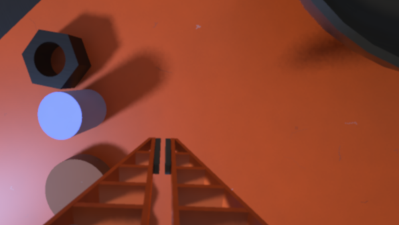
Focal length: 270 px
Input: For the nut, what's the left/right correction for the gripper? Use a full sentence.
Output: Taken left-right from the claw, the nut is located 3.0 inches to the left.
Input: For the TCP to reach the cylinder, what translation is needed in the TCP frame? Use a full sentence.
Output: Measured from the fingertips in the gripper frame, the cylinder lies 1.9 inches to the left, 0.0 inches up and 1.2 inches forward.
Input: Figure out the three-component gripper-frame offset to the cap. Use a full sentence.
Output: My fingers reach the cap once I move 2.2 inches to the left, 1.9 inches down and 1.6 inches forward.
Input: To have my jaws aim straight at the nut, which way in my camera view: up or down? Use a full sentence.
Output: Judging by the wrist camera, the tool tip reaches alignment with the nut by moving up.
